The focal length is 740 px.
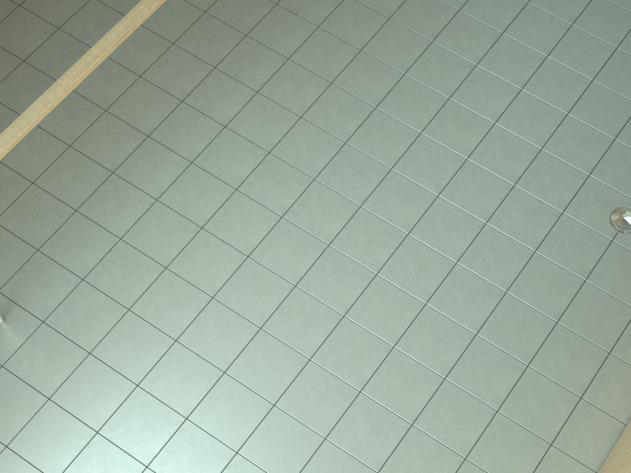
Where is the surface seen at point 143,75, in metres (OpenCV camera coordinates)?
(-1.05, -0.92, 5.05)

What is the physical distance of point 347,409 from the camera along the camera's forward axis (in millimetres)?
3766

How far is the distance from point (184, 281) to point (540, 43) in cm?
276

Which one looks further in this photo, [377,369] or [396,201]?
[396,201]

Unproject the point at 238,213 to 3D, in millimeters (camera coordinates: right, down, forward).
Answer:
(-436, -115, 4469)

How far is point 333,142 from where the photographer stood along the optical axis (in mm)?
4783

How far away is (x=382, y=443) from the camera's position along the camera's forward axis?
3656mm

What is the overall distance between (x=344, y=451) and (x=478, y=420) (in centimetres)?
72

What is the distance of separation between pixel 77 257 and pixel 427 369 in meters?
2.02

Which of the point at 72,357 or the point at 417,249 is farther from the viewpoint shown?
the point at 417,249

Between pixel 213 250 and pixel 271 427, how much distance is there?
111 centimetres

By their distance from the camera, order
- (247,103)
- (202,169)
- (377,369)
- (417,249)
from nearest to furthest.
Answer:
(377,369), (417,249), (202,169), (247,103)

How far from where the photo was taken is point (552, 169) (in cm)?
470

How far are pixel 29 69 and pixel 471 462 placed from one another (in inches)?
141

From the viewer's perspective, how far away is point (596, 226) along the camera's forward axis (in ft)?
14.7

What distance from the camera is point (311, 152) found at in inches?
186

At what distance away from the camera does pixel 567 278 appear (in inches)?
168

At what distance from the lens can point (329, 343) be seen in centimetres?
399

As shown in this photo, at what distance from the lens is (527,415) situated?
12.3 feet

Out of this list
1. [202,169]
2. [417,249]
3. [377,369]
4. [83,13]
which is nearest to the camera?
[377,369]

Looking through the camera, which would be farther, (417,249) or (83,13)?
(83,13)

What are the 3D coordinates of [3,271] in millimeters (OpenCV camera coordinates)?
(-1711, 193, 4208)

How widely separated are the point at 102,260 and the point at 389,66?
7.11 feet
